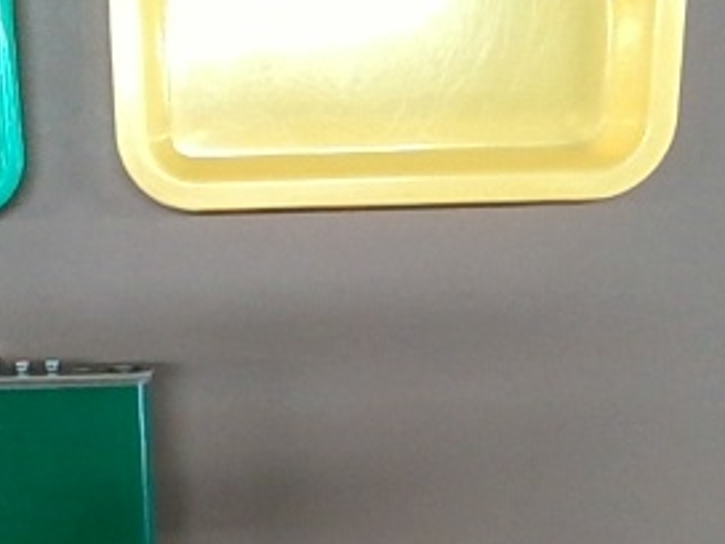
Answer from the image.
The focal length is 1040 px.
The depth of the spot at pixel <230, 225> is 20.8 inches.
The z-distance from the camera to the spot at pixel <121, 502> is 18.4 inches.
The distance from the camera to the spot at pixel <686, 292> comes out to 22.2 inches.
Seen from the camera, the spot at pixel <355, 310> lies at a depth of 21.3 inches.
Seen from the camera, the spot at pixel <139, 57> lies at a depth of 19.3 inches.
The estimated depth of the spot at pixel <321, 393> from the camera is 21.4 inches.
